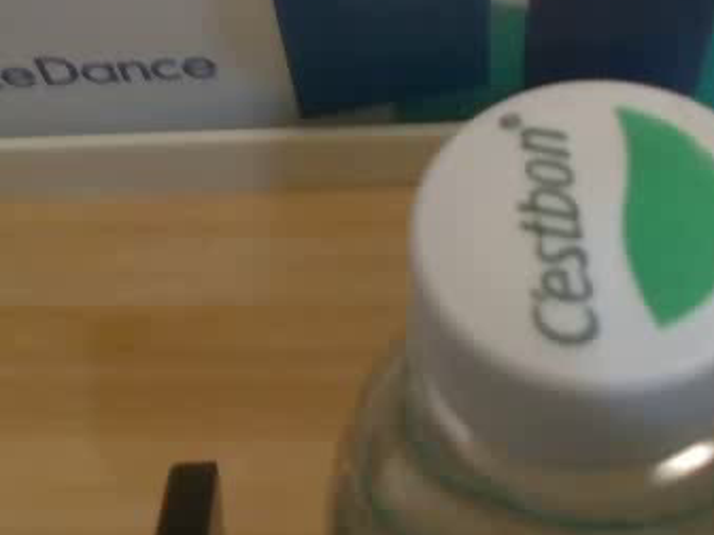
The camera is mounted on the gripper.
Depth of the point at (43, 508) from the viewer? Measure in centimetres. 29.5 centimetres
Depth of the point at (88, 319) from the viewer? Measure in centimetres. 31.6 centimetres
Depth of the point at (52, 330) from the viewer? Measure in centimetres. 31.5 centimetres
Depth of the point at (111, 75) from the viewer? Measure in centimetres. 30.6 centimetres
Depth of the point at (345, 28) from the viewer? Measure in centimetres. 28.8 centimetres
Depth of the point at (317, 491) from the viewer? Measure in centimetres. 29.4 centimetres
